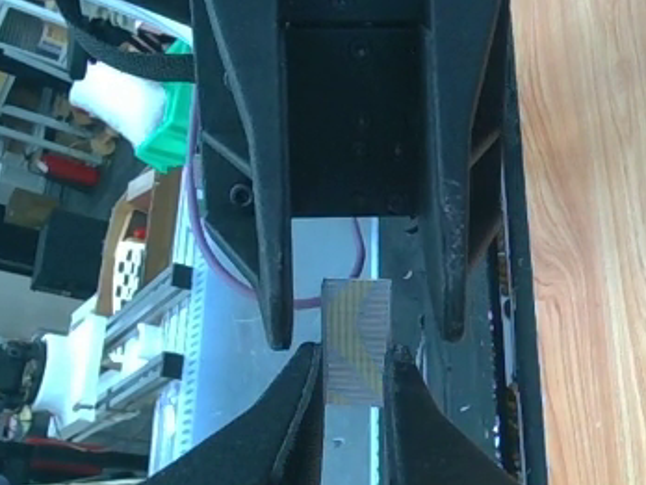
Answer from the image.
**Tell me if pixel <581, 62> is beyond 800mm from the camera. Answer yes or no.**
no

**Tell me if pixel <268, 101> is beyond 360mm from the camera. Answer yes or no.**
no

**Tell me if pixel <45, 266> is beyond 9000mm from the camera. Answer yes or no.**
no

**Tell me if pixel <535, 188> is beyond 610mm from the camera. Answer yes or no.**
no

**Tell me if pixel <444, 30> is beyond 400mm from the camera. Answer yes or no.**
no

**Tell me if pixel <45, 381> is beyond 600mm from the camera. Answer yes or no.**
yes

